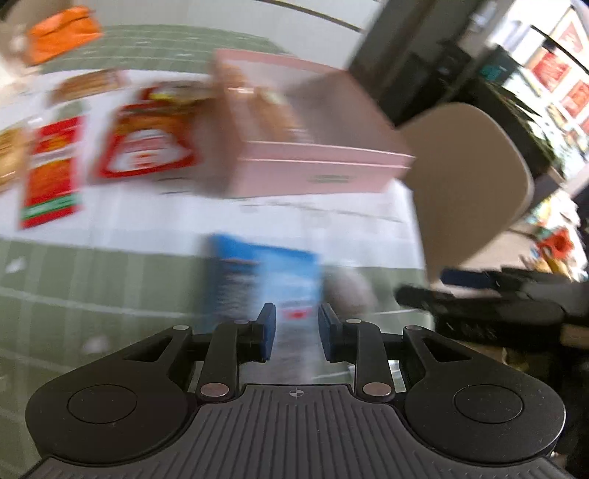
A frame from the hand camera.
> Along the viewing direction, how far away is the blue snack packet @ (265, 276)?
It's roughly 0.207 meters from the lens.
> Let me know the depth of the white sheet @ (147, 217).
Depth: 0.207 meters.
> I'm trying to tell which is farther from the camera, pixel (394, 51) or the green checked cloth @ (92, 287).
Pixel (394, 51), it's more distant.
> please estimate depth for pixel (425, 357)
0.071 meters, roughly.
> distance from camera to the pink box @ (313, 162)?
It's roughly 0.233 meters from the lens.
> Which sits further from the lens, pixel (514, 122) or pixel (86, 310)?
The farther one is pixel (514, 122).
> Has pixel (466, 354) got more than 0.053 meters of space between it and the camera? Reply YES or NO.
YES.
